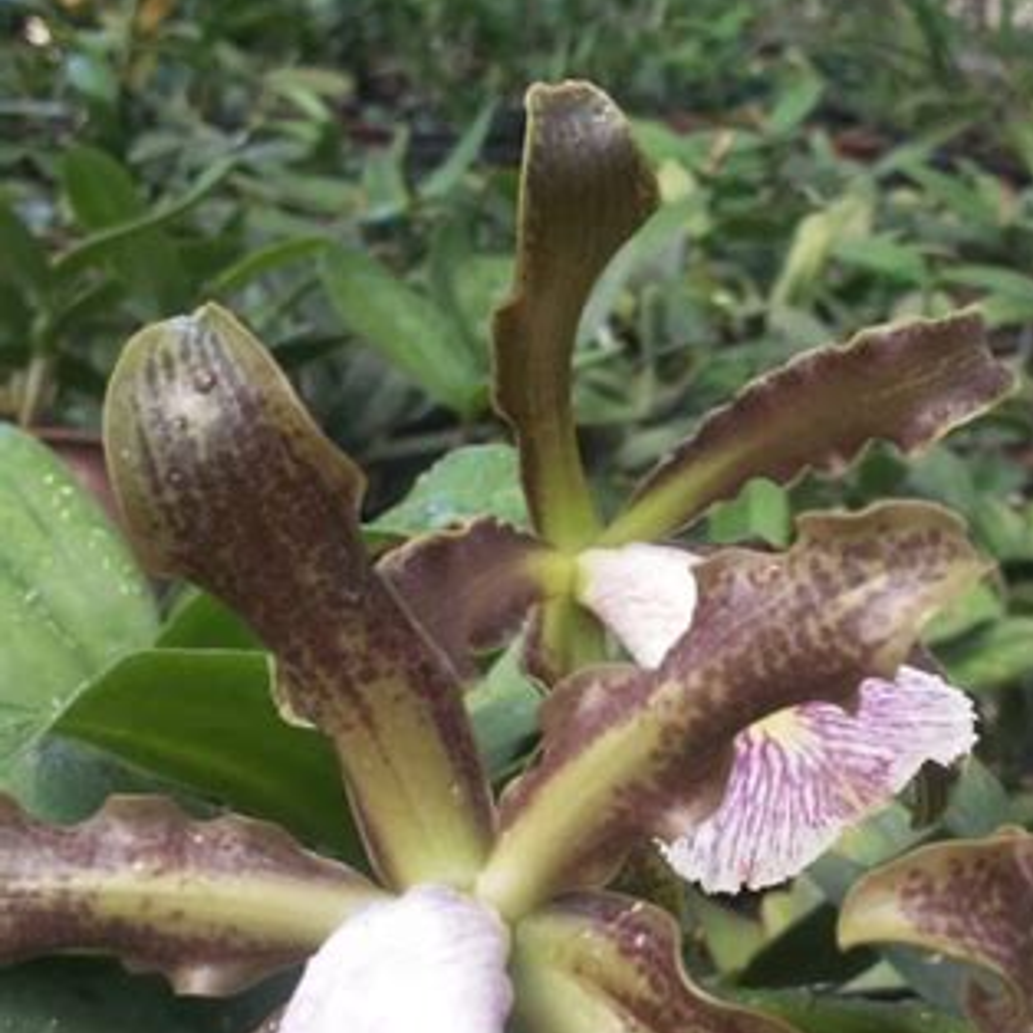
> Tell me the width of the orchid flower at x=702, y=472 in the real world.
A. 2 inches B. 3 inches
B
